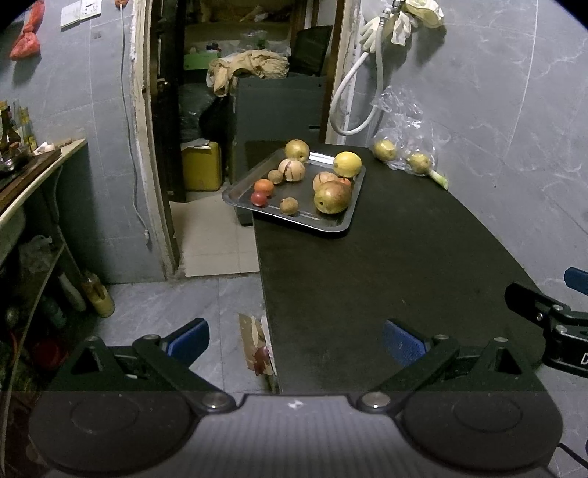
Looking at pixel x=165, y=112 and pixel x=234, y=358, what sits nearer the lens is pixel x=234, y=358.
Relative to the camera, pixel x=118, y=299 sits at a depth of 1.119 m.
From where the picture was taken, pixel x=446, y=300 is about 0.313 m away.
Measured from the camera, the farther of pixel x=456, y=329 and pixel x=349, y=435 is pixel x=456, y=329.
